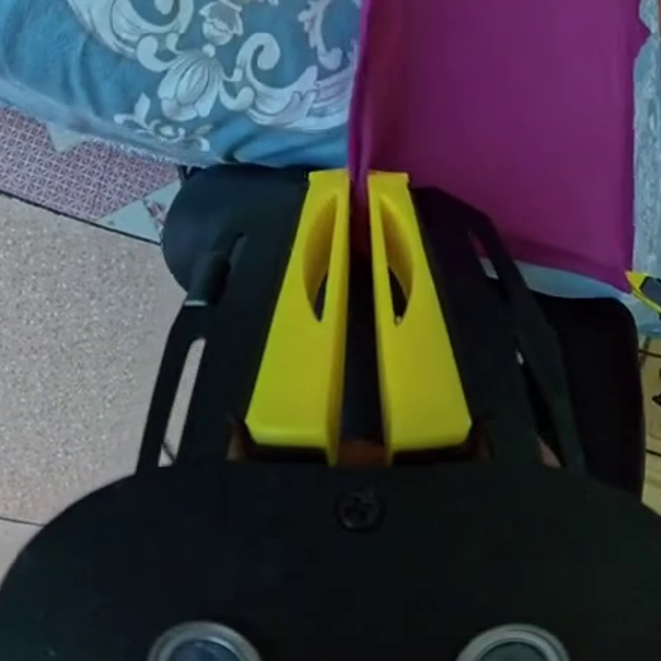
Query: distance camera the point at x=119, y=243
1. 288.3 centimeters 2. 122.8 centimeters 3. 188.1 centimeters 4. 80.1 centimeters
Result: 4
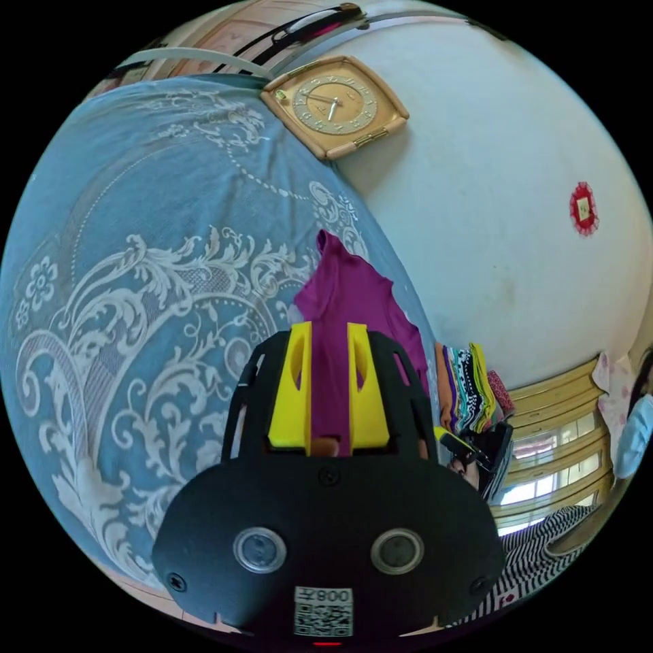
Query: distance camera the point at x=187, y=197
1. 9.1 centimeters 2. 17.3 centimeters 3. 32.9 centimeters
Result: 2
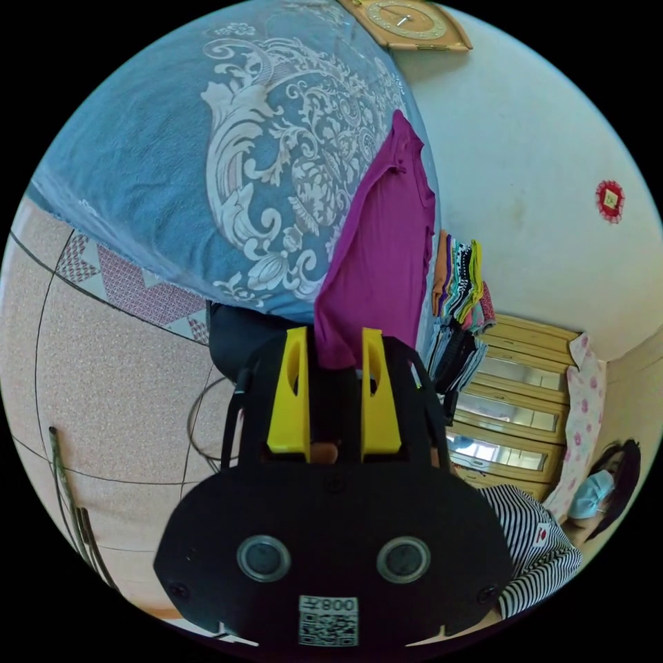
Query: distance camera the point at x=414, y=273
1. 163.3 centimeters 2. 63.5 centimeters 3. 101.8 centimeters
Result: 2
